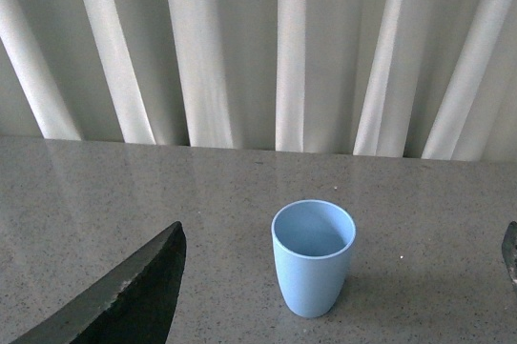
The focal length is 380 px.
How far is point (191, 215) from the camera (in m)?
0.520
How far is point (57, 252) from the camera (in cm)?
45.8
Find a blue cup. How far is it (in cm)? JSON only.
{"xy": [312, 231], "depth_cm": 40.4}
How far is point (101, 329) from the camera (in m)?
0.065
